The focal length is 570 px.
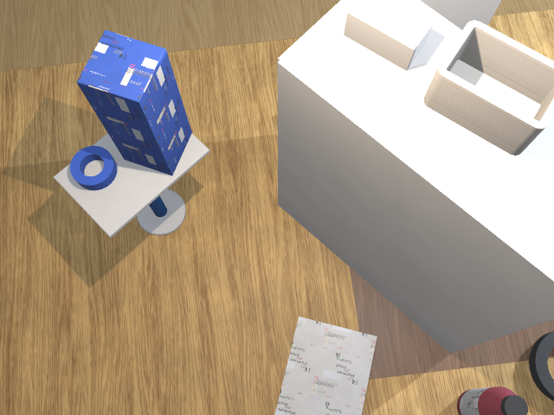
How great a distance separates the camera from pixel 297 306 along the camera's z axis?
3.023ft

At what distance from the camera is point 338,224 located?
2.684 ft

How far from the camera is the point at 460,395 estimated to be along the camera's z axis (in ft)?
2.869

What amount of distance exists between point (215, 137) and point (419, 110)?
0.528 metres

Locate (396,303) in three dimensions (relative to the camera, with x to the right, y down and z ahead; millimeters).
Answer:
(191, 154, 904)

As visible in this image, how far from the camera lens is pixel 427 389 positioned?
34.55 inches

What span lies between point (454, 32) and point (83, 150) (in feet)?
1.600

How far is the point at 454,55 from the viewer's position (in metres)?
0.513

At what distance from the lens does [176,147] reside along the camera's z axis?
29.50 inches

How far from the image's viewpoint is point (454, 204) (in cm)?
52.9

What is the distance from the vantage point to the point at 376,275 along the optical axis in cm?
87.1

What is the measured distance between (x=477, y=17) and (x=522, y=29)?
422mm

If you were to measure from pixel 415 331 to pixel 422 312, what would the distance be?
80mm

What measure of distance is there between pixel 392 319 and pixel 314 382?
6.34 inches

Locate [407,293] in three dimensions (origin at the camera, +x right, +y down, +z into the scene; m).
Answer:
(0.190, 0.126, 0.826)

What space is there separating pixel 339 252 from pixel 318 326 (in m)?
0.122

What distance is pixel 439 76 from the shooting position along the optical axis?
511mm

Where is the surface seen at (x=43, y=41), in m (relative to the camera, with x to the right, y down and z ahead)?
(-0.736, -0.523, 1.820)
